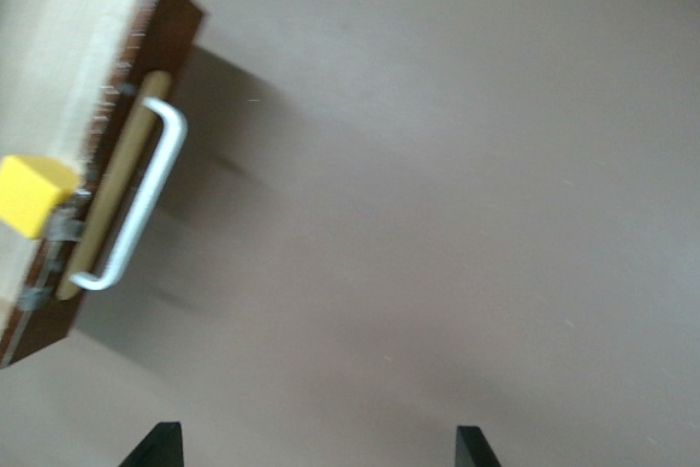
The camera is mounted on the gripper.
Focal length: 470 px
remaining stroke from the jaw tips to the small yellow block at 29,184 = 21.0cm
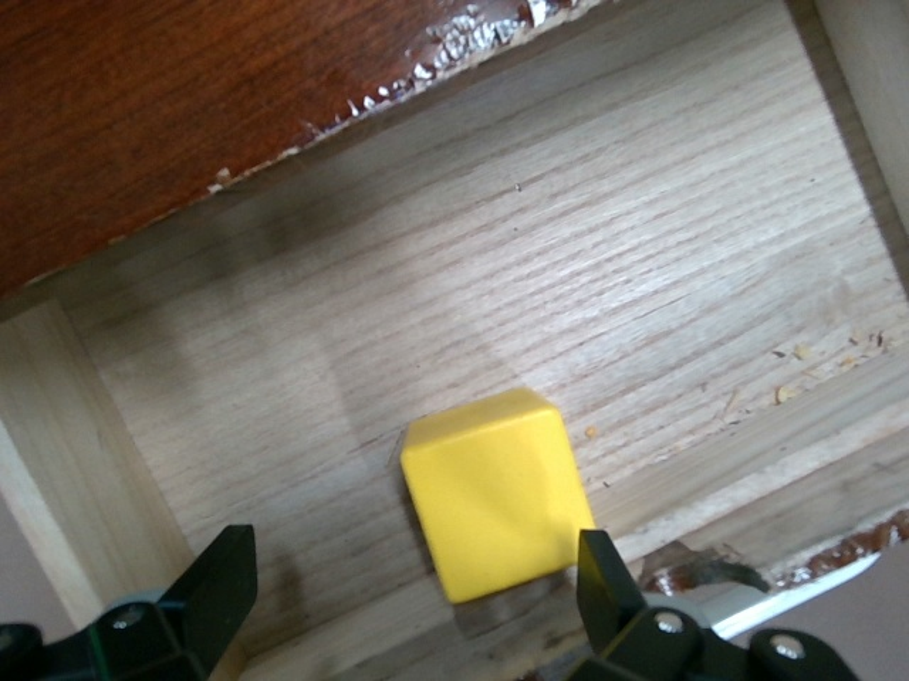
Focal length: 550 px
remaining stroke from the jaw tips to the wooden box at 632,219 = 5.4cm
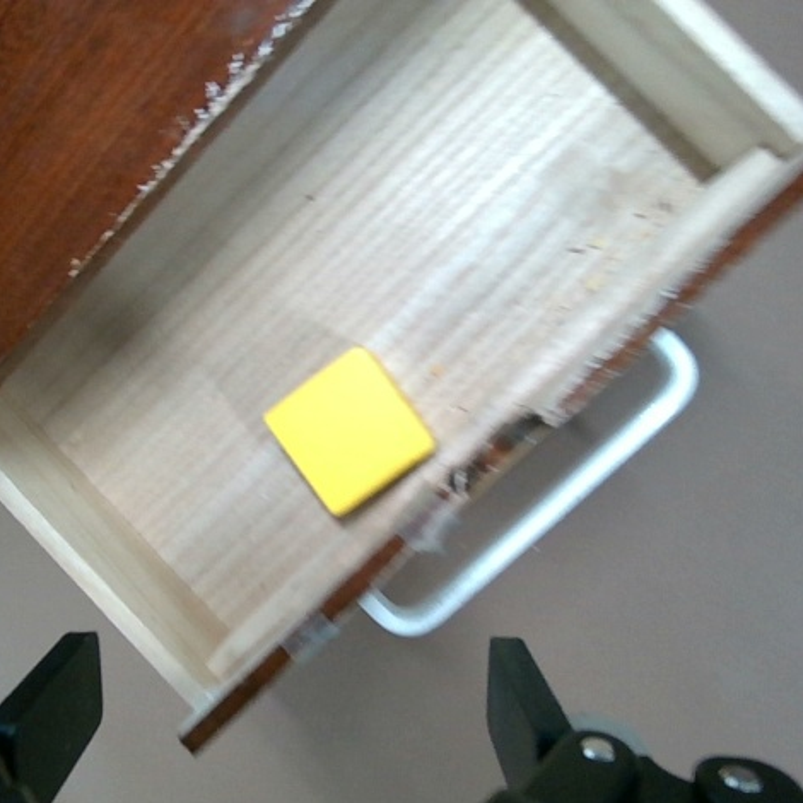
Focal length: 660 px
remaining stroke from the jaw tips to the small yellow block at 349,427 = 9.7cm
